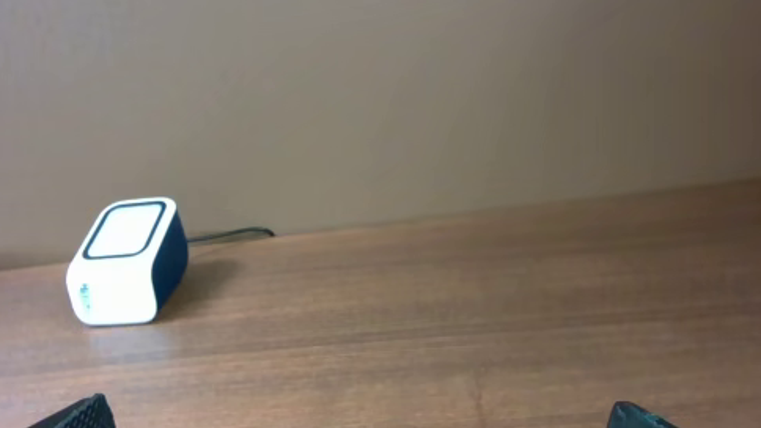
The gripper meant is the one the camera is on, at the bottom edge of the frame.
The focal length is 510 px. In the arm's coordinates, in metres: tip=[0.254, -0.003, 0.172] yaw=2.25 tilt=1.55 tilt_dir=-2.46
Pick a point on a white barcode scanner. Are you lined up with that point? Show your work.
White barcode scanner: at (131, 261)
Spot straight below the gripper: below the image
Offset right in the image: about -0.235 m
Offset up in the image: about 0.352 m
Image right, in the arm's axes = (cos(yaw), sin(yaw)) = (cos(2.25), sin(2.25)) = (-0.628, 0.778)
Image up, in the arm's axes = (-sin(yaw), cos(yaw)) = (-0.778, -0.628)
Move = offset right * image right + offset up * image up = -0.235 * (-0.628, 0.778) + 0.352 * (-0.778, -0.628) = (-0.126, -0.404) m
Goal = tip + move = (0.254, -0.003) + (-0.126, -0.404) = (0.128, -0.407) m
Distance to move = sqrt((-0.126)^2 + (-0.404)^2) = 0.423 m
Lined up (within 0.02 m)? 0.423 >= 0.02, so no
